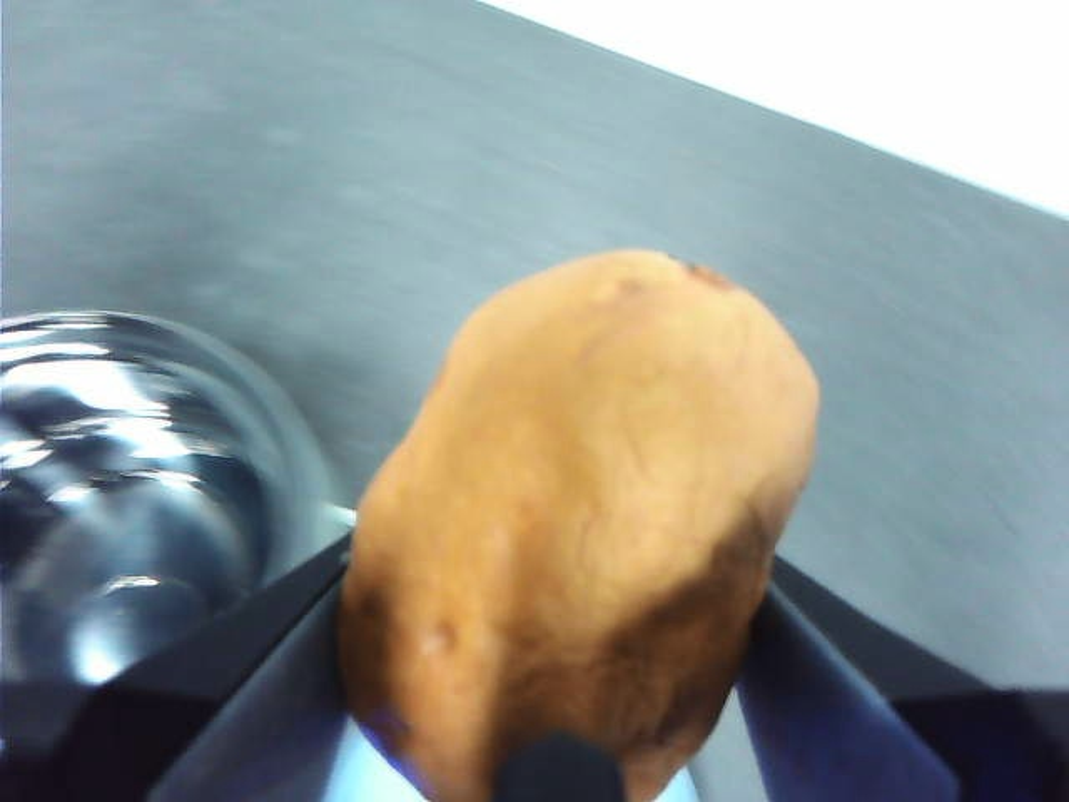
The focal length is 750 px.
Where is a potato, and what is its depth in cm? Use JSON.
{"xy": [577, 527], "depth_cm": 7.9}
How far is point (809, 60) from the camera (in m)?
0.586
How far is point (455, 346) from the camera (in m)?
0.099
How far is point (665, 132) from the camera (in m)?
0.613
